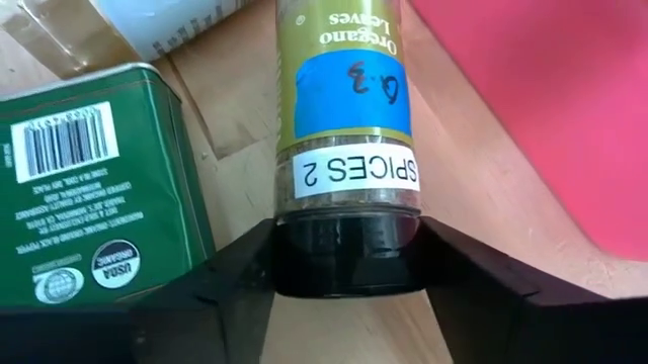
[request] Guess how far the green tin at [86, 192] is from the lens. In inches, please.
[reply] 3.7in
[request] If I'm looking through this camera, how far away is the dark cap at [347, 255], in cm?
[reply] 8.7cm
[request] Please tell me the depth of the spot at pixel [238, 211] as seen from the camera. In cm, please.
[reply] 13.3cm
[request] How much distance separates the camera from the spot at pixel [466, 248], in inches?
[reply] 3.2in
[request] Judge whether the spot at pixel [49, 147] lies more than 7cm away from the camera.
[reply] yes
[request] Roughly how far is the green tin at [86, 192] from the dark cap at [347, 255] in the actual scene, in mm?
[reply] 76mm
